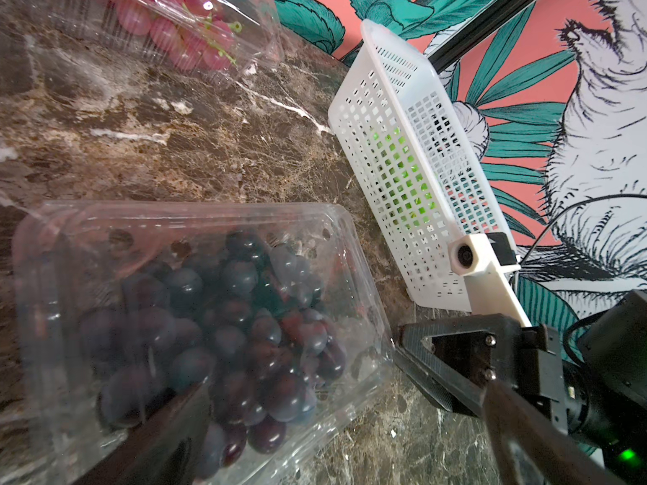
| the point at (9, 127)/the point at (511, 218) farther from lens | The point at (511, 218). |
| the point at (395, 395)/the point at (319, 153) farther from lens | The point at (319, 153). |
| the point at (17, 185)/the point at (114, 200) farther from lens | The point at (114, 200). |
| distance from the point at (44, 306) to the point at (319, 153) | 26.5 cm. |
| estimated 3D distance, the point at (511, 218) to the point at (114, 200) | 59.2 cm. |
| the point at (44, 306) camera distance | 14.4 cm. |
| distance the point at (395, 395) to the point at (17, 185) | 32.0 cm. |
